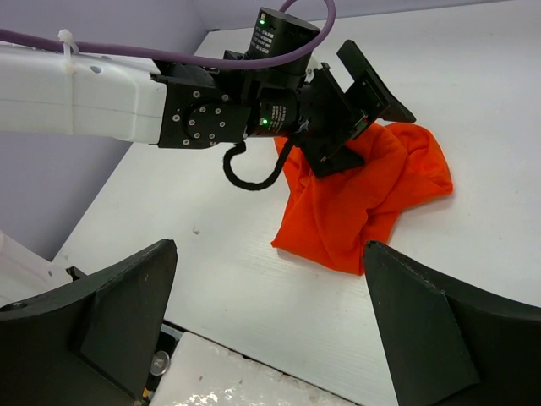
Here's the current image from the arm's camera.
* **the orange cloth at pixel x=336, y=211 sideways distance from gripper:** Right 8.8 centimeters.
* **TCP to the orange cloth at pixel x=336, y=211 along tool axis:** 19.3 centimeters.
